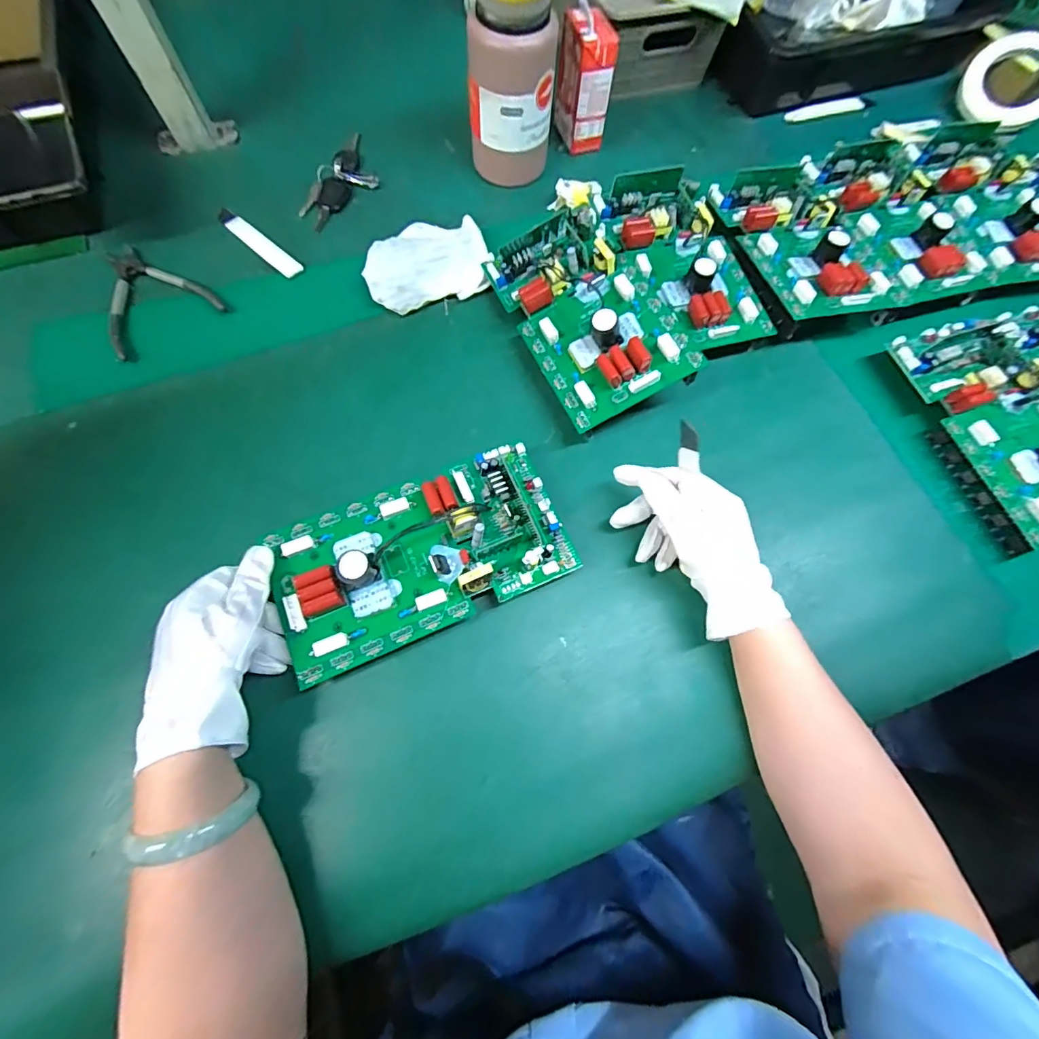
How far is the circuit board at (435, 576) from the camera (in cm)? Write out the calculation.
Edges: (279, 617), (551, 500)
Real size across the view ≈ 23.0 cm
Size in pixels = √((551 − 279)² + (617 − 500)²) = 296 px
Focal length ≈ 460 px
Depth = focal length × real size ÷ size in pixels = 460 × 23.0 ÷ 296 = 35.7 cm
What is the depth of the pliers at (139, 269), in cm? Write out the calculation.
Edges: (108, 309), (231, 309)
Real size across the view ≈ 12.5 cm
Size in pixels = 231 − 108 = 123 px
Depth = focal length × real size ÷ size in pixels = 460 × 12.5 ÷ 123 = 46.7 cm
